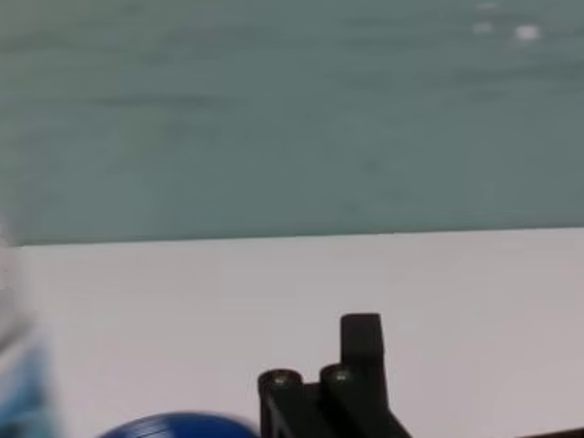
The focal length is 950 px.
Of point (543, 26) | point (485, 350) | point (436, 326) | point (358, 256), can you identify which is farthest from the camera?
point (358, 256)

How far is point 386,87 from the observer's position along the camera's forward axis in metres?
0.605

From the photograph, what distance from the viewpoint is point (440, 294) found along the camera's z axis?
20.90 inches

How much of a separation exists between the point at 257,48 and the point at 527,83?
0.174 metres

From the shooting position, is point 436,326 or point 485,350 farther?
point 436,326

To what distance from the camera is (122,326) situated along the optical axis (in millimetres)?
550

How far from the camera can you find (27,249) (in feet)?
2.335

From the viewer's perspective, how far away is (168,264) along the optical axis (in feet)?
2.091

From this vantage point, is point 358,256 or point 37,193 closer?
point 358,256

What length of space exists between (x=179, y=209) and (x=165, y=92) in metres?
0.083

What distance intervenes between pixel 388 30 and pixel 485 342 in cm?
22.0

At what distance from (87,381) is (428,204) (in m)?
0.252

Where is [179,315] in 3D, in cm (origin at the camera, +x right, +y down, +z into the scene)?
(-6.4, 5.5, 55.4)

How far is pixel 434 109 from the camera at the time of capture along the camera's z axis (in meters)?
0.602

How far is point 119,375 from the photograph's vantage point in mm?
490

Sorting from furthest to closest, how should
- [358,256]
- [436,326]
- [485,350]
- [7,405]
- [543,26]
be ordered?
[358,256], [543,26], [436,326], [485,350], [7,405]

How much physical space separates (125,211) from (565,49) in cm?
32.0

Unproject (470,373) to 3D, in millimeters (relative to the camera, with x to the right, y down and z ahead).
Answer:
(82, 71, 440)

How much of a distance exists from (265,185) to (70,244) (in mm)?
159

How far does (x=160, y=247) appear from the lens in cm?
67.6

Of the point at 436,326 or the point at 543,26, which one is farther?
the point at 543,26

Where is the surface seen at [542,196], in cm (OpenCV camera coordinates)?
(15.9, -1.4, 60.4)

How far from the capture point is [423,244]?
612 mm
